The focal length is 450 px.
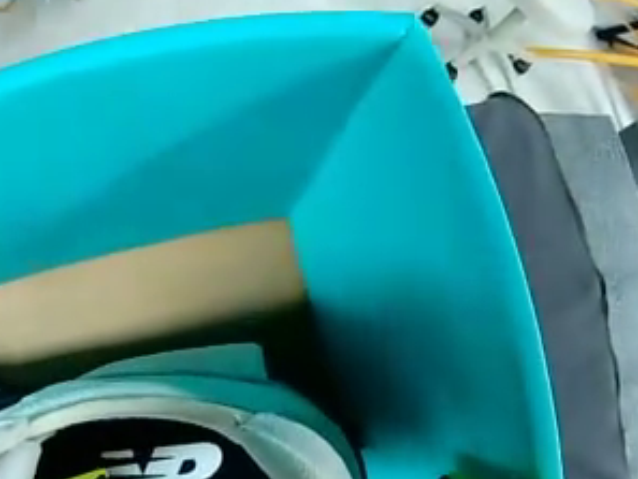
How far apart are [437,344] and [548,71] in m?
1.741

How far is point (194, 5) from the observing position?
1.149 metres

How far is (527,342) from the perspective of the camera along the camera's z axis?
0.088 m

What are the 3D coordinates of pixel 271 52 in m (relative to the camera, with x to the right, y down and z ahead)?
(-0.009, -0.041, 0.091)

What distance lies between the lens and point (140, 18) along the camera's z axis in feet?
3.598

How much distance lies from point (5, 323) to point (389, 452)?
179mm

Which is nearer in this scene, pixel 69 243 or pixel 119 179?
pixel 119 179

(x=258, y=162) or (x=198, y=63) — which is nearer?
(x=198, y=63)

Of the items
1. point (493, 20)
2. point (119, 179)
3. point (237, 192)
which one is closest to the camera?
point (119, 179)

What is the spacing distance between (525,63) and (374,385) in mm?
1561

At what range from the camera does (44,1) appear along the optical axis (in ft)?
3.419

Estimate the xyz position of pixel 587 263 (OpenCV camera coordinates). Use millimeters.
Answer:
(194, 9, 285)

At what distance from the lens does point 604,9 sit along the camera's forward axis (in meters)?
1.657

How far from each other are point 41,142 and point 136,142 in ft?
0.083

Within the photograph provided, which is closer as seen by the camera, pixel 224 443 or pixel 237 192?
pixel 224 443

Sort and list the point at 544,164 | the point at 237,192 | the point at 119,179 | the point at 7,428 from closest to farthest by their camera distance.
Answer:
the point at 7,428 < the point at 119,179 < the point at 237,192 < the point at 544,164

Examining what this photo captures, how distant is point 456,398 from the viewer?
0.371ft

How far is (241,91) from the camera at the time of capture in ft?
0.338

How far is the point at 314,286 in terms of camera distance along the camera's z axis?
0.205m

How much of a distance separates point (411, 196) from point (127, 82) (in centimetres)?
7.4

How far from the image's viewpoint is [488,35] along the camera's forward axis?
1.281 m

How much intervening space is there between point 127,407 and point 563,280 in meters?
0.275

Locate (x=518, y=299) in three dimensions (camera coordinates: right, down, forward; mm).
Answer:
(43, 11, 89)
